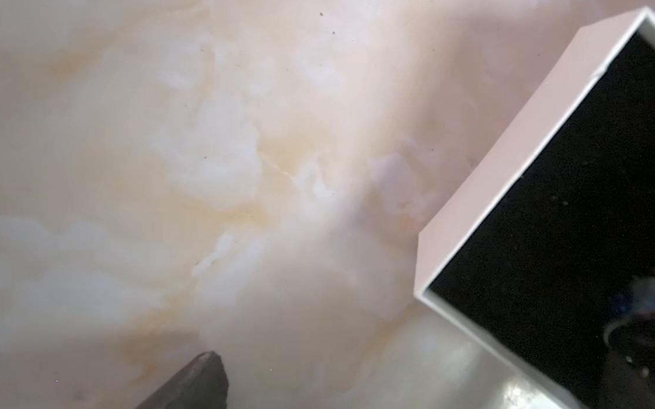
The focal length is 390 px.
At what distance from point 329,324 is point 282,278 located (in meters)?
0.018

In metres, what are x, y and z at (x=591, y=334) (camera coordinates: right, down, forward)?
(0.063, 0.029, 0.087)

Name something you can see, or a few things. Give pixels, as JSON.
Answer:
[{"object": "open box", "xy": [497, 160]}]

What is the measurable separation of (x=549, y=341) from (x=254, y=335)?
7.5 centimetres

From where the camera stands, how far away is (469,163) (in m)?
0.121

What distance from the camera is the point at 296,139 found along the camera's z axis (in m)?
0.119

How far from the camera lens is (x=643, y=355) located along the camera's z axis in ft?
0.243

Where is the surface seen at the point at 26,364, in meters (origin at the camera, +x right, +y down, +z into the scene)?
(-0.068, 0.034, 0.113)

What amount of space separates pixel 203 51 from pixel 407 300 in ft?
0.298

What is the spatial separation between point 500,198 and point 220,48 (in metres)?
0.090

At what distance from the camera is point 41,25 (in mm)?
119

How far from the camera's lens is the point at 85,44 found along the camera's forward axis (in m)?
0.120

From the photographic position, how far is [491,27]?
0.125m

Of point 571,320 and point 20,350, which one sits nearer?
point 571,320

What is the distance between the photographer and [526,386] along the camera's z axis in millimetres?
116

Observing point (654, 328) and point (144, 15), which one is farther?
point (144, 15)

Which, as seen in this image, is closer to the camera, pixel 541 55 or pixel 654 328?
pixel 654 328

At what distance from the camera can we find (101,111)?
4.66 inches
